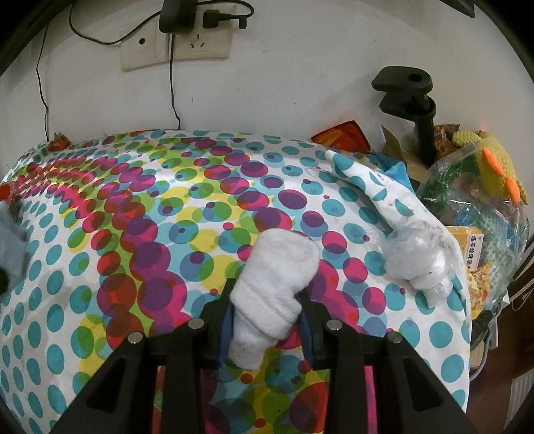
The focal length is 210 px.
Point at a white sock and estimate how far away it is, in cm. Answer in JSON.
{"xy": [277, 277], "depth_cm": 9.1}
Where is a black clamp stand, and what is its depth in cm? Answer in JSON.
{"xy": [414, 103], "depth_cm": 16.3}
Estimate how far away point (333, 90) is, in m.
0.22
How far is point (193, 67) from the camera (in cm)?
20.0
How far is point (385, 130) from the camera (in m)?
0.24
